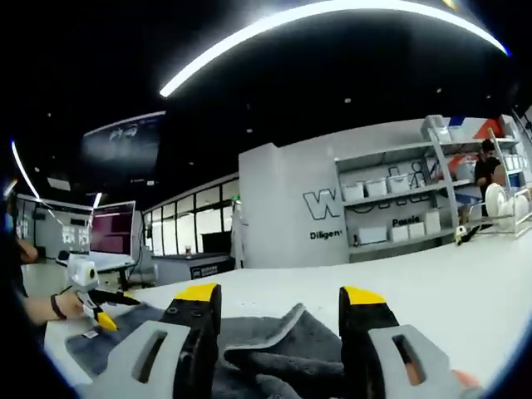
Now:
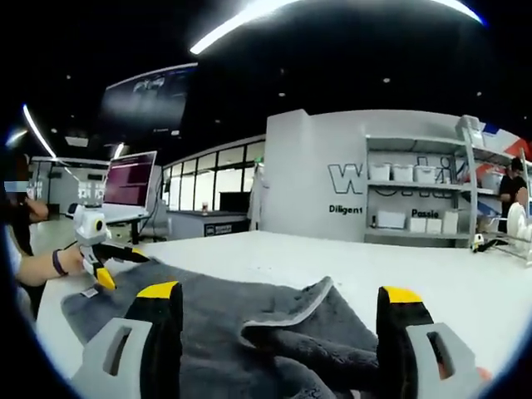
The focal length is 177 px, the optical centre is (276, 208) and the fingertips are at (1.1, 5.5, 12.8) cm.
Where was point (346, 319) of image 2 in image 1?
[323, 338]
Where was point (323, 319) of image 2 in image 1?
[300, 341]
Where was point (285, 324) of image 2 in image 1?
[260, 347]
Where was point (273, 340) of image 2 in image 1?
[251, 361]
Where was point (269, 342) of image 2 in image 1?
[249, 364]
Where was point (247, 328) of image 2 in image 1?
[227, 352]
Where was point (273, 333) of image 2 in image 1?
[251, 355]
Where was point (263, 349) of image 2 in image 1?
[246, 370]
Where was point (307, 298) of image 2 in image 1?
[281, 323]
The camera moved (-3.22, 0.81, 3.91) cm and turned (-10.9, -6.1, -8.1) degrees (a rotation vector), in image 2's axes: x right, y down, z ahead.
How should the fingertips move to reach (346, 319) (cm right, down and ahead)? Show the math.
In image 1: (323, 338)
Lens distortion: too large to triangulate
Estimated depth ≈ 22.1 cm
Right of the camera ≈ 11.0 cm
Down from the camera ≈ 17.5 cm
From the fingertips = (right, down, depth) − fingertips = (11.0, 17.5, 22.1) − (1.1, 5.5, 12.8) = (9.9, 12.0, 9.3) cm
Would the fingertips close on that exact spot? no
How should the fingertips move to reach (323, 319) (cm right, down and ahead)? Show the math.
In image 1: (300, 341)
Lens distortion: too large to triangulate
Estimated depth ≈ 22.7 cm
Right of the camera ≈ 7.4 cm
Down from the camera ≈ 17.3 cm
From the fingertips = (right, down, depth) − fingertips = (7.4, 17.3, 22.7) − (1.1, 5.5, 12.8) = (6.3, 11.8, 9.9) cm
Would the fingertips close on that exact spot? no
